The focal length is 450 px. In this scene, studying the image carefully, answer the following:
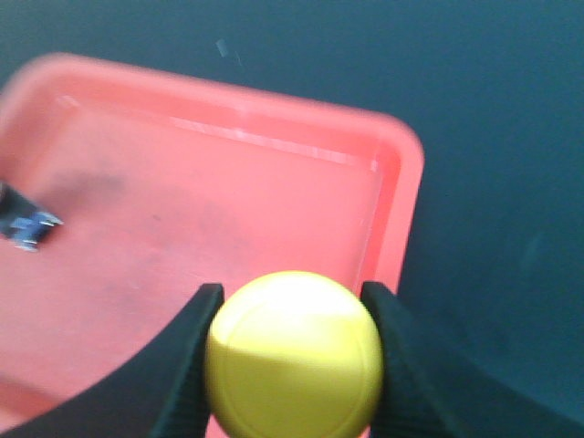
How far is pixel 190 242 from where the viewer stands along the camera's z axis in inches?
13.38

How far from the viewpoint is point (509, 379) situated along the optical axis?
282mm

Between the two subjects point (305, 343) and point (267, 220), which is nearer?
point (305, 343)

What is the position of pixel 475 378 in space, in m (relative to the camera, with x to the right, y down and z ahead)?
(0.031, 0.029, 0.077)

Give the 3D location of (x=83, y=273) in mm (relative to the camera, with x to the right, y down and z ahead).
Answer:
(-153, 51, 337)

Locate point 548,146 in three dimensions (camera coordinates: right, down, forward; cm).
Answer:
(19.7, -4.5, 34.9)

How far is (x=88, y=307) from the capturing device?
0.325m

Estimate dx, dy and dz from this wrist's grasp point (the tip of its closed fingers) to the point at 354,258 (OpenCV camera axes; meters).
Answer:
(0.045, 0.009, 0.202)

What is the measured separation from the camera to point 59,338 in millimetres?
316

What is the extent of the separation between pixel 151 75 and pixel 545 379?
15.40 inches

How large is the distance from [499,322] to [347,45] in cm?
26.6

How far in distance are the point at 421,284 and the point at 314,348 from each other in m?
0.242

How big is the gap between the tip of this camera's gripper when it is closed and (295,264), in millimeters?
205

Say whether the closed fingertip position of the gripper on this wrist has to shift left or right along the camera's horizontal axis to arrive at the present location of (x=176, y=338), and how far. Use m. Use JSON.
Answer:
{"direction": "left", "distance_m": 0.022}

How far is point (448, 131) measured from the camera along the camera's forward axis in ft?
1.191

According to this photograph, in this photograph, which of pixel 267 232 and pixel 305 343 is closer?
pixel 305 343

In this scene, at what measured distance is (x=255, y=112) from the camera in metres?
0.353

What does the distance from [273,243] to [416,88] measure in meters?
0.182

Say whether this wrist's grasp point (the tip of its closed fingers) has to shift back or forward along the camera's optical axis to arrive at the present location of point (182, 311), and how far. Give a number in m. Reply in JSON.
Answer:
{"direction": "back", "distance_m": 0.020}

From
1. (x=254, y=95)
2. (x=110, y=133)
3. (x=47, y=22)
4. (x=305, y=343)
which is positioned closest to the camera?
(x=305, y=343)

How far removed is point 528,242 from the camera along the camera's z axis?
12.51 inches

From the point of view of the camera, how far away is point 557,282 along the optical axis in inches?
11.98

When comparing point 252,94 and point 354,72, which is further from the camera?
point 354,72

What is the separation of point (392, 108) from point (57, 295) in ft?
0.974

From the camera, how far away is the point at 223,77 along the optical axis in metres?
0.412

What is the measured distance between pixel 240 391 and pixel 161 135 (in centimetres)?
34.3

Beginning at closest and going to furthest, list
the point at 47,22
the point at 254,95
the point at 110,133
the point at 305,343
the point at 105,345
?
the point at 305,343, the point at 105,345, the point at 254,95, the point at 110,133, the point at 47,22
